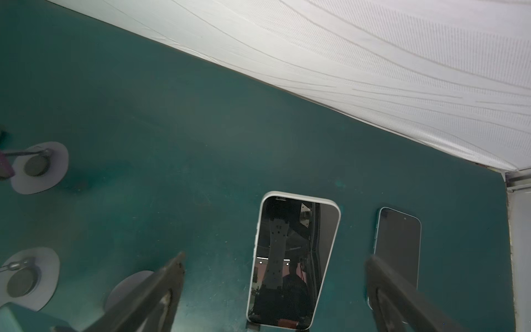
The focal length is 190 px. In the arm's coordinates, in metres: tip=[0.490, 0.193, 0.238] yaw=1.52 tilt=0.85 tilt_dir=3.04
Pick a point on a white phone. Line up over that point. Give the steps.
White phone: pixel (296, 259)
Going straight down, the gripper lands at: (267, 253)
Gap right in the picture ≈ 0.027 m
Gap up in the picture ≈ -0.005 m
Picture right, in the arm's axes = (cos(yaw), sin(yaw)) = (cos(1.52), sin(1.52)) = (0.051, 0.999)
Picture up, in the arm's axes = (-sin(yaw), cos(yaw)) = (-0.999, 0.051)
Move = gap right × picture right + gap up × picture up = 0.027 × (0.051, 0.999) + (-0.005) × (-0.999, 0.051) = (0.006, 0.027) m
Target = tip + move = (0.490, 0.193) + (0.006, 0.027) = (0.496, 0.220) m
Length of the move = √(0.006² + 0.027²) = 0.028 m
Lined up to begin with (within 0.02 m)? 0.028 ≥ 0.02, so no
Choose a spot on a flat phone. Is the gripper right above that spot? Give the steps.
Flat phone: pixel (397, 247)
Going straight down, the gripper lands at: (267, 253)
Gap right in the picture ≈ 0.213 m
Gap up in the picture ≈ 0.000 m
Picture right, in the arm's axes = (cos(yaw), sin(yaw)) = (cos(1.52), sin(1.52)) = (0.051, 0.999)
Picture up, in the arm's axes = (-sin(yaw), cos(yaw)) = (-0.999, 0.051)
Move = gap right × picture right + gap up × picture up = 0.213 × (0.051, 0.999) + 0.000 × (-0.999, 0.051) = (0.011, 0.213) m
Target = tip + move = (0.490, 0.193) + (0.011, 0.213) = (0.501, 0.406) m
Length of the move = √(0.011² + 0.213²) = 0.213 m
Lined up (within 0.02 m)? 0.213 ≥ 0.02, so no
